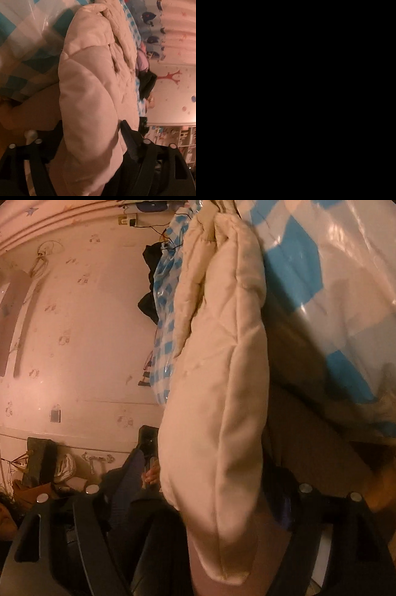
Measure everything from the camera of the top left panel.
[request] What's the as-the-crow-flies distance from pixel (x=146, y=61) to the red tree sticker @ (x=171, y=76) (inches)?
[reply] 50.2 inches
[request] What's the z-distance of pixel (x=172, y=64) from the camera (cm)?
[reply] 162.8 centimeters
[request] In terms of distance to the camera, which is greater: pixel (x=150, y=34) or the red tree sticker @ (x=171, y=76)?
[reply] the red tree sticker @ (x=171, y=76)
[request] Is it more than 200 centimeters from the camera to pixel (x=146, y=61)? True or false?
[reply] false
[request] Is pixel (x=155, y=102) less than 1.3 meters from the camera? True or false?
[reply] false
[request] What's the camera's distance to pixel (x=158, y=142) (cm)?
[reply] 183.3 centimeters
